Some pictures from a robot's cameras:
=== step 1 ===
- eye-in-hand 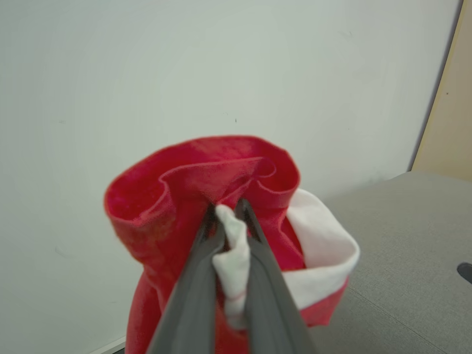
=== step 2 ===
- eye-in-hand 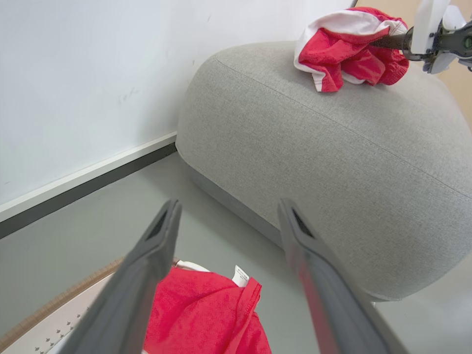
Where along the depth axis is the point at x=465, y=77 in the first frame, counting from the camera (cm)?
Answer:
121.3cm
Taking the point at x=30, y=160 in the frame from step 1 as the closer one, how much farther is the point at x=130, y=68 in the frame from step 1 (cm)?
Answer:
5.9cm
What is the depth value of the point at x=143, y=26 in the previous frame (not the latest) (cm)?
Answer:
41.7cm
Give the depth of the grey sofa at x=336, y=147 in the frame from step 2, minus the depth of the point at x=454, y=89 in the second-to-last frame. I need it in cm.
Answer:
-89.4cm
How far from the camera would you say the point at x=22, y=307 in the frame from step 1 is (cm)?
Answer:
41.0cm
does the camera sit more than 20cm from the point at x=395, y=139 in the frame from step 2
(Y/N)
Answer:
Y
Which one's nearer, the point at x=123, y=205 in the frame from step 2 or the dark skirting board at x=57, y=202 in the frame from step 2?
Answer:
The dark skirting board at x=57, y=202 in the frame from step 2
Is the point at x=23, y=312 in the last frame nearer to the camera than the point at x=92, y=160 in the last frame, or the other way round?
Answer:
The point at x=23, y=312 in the last frame
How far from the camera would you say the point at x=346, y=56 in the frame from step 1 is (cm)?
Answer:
80.8cm
